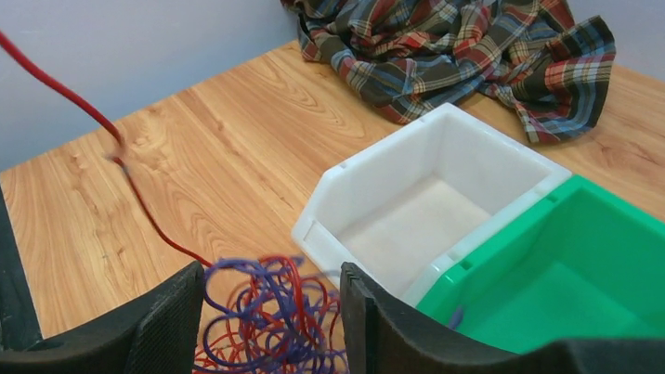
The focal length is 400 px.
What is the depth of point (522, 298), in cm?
31.5
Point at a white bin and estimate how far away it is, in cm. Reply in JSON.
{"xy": [414, 201], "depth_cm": 39.0}
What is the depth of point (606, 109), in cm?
44.6
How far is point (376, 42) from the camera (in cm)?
49.0
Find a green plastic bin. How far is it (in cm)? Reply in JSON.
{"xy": [575, 274], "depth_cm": 32.3}
